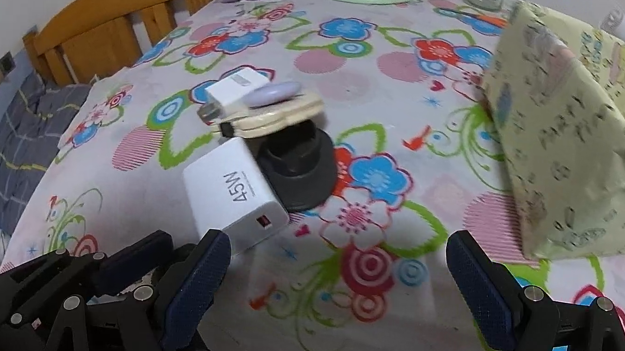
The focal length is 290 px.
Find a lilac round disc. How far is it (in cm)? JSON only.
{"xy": [274, 92], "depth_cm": 19.3}
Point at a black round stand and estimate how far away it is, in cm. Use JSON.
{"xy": [297, 162], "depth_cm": 16.8}
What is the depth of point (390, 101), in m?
0.23
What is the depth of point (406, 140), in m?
0.20
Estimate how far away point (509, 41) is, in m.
0.17
